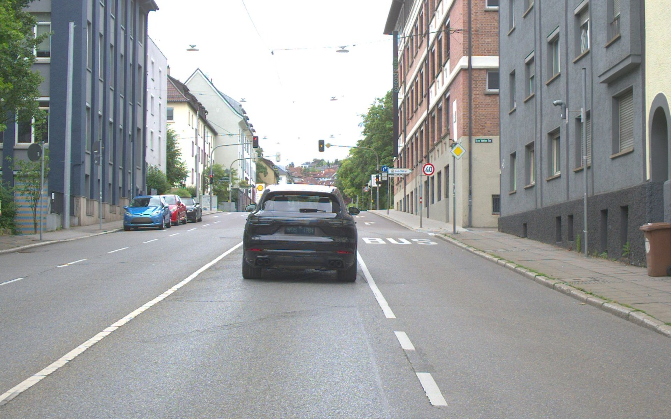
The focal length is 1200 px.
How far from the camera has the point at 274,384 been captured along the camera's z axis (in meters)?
9.46

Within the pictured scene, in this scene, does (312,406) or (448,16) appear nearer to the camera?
(312,406)

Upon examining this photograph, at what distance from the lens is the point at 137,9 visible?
214 feet

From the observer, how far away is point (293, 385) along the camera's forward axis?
31.2 feet

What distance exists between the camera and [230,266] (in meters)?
24.3

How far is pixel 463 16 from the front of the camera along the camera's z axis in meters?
57.9

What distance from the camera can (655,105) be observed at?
74.8 feet

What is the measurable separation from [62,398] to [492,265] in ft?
62.0

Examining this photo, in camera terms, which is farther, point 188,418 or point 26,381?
point 26,381

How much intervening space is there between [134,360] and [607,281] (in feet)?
38.2

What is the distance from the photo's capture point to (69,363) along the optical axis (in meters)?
10.6

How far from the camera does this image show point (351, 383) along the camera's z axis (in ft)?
31.4

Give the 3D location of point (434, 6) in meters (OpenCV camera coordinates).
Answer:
(6.24, -12.13, 73.58)

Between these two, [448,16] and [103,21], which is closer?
[103,21]

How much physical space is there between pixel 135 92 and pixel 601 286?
48.1m

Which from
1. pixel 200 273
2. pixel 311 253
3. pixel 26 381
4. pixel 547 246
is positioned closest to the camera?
pixel 26 381

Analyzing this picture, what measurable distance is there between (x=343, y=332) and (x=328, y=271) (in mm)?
6618

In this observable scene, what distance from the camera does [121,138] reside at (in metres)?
61.6

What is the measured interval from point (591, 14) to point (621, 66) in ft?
15.6

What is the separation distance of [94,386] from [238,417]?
5.72ft

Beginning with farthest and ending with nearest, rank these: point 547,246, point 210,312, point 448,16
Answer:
point 448,16, point 547,246, point 210,312

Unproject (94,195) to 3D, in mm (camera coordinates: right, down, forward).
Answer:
(-10649, -463, 53504)

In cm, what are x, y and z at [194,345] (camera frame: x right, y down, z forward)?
(-137, 138, 1181)
